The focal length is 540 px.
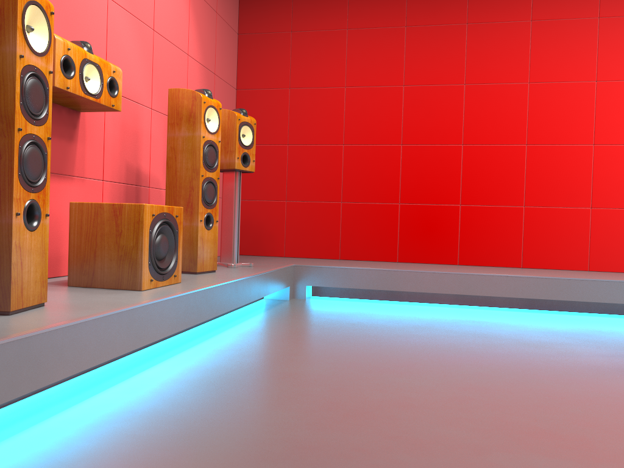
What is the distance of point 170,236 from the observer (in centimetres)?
246

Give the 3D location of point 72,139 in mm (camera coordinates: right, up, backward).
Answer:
(-1196, 474, -2701)

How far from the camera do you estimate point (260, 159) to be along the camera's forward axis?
4.85m

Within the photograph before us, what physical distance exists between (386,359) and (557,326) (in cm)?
145

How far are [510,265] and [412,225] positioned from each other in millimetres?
856

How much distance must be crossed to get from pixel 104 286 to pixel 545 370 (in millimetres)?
1825

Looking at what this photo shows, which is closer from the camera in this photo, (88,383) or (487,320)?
(88,383)

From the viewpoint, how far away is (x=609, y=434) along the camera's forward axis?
1.47 meters

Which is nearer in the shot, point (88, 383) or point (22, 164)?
point (22, 164)

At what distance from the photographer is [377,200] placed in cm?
464

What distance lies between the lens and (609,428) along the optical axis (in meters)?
1.52

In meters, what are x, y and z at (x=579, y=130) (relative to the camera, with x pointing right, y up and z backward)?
(2.12, 0.82, -4.29)

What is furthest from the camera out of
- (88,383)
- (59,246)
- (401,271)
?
(401,271)

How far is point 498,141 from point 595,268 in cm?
126

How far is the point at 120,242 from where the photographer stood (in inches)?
88.1

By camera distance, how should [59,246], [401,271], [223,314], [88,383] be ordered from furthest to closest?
[401,271] → [223,314] → [59,246] → [88,383]

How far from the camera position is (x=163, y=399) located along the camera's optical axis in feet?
5.39

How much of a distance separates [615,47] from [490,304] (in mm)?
2280

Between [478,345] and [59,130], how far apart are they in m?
2.25

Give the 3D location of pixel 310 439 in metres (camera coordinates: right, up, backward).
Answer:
(0.00, -0.52, -1.37)

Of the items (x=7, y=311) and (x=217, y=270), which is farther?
(x=217, y=270)

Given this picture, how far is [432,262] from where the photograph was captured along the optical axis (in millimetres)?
4541

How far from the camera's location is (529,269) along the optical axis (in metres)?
4.33
